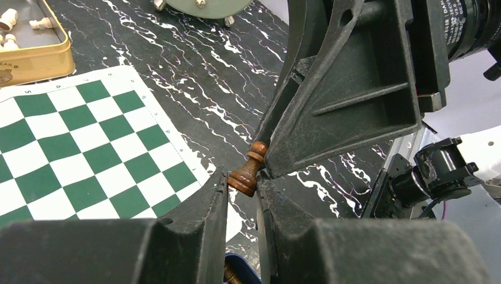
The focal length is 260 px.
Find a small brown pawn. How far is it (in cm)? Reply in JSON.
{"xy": [242, 180], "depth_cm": 12.6}
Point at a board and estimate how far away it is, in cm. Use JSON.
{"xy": [100, 162], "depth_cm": 33.7}
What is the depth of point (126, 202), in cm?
32.4
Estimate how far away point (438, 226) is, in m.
0.034
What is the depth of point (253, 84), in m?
0.527
